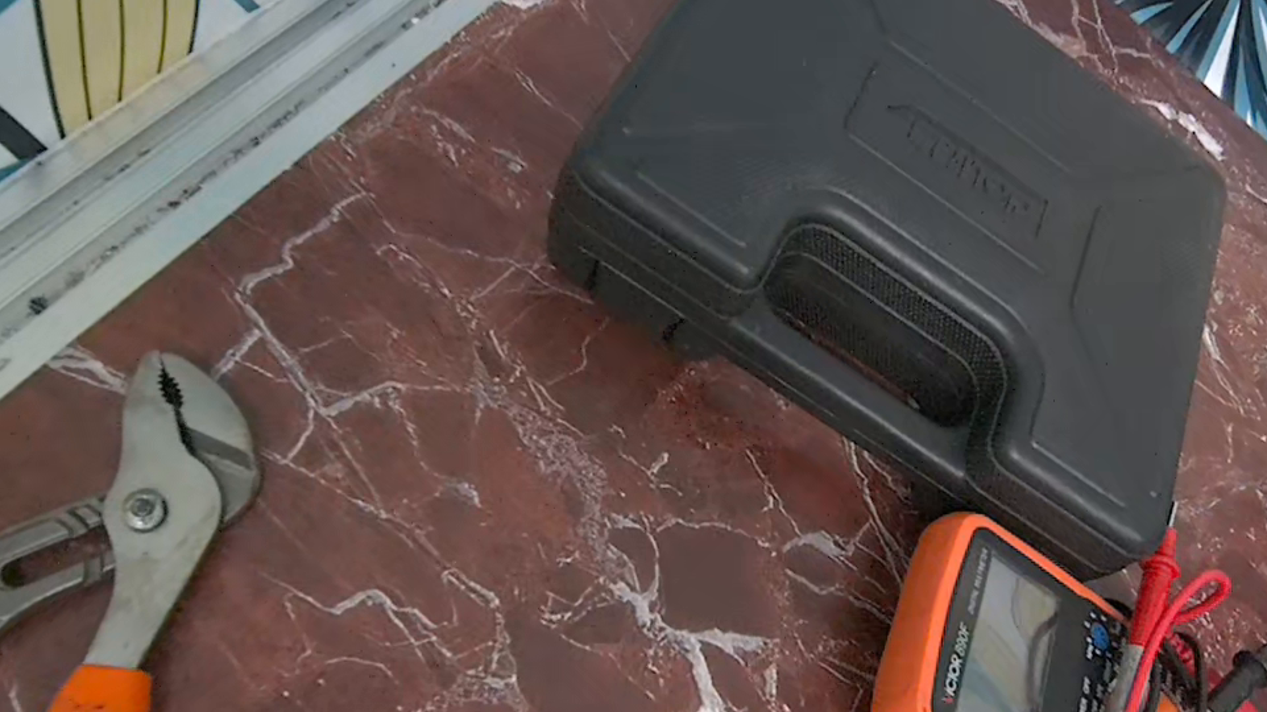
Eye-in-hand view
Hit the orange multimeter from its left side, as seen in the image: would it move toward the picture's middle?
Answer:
no
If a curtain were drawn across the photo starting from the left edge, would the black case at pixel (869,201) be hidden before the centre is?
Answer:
no
